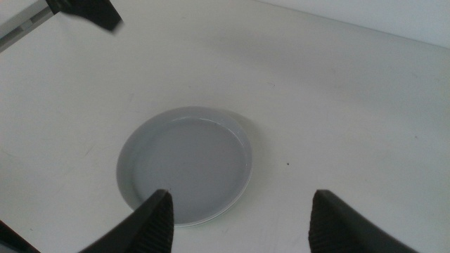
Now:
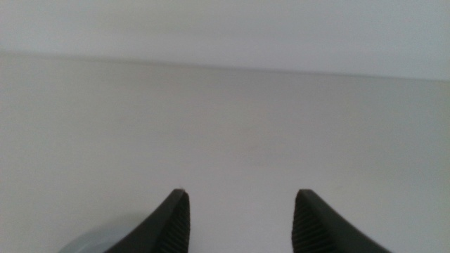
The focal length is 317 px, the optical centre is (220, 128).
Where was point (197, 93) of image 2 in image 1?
[299, 24]
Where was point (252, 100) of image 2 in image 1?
[352, 41]
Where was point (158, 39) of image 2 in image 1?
out of view
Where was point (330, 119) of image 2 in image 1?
[429, 74]
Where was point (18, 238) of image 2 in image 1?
[121, 99]
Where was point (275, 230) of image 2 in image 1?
[347, 150]
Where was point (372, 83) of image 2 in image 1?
out of view
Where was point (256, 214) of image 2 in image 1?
[331, 134]
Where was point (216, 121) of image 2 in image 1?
[312, 52]
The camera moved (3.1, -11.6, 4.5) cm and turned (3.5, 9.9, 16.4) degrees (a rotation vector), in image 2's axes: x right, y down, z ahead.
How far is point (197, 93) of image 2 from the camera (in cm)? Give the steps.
In image 1: (299, 24)
Lens distortion: small
Corrected for the turn = (299, 24) rotated by (-3.5, -9.9, -16.4) degrees = (214, 37)
Shift in y = 37 − 93 = -56 px
Pixels from centre = 37 − 128 = -91 px
Depth = (focal length × move down − pixels from centre × move ahead) / shift = (317 × (-11.6) − (-91) × 4.5) / (-56) = (-3677.2 − (-409.5)) / (-56) = -3267.7 / (-56) = 58.4 cm
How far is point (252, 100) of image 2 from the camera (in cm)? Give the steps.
In image 1: (352, 41)
Lens distortion: small
Corrected for the turn = (352, 41) rotated by (-3.5, -9.9, -16.4) degrees = (266, 41)
Shift in y = 41 − 100 = -59 px
Pixels from centre = 41 − 128 = -87 px
Depth = (focal length × move down − pixels from centre × move ahead) / shift = (317 × (-11.6) − (-87) × 4.5) / (-59) = (-3677.2 − (-391.5)) / (-59) = -3285.7 / (-59) = 55.7 cm
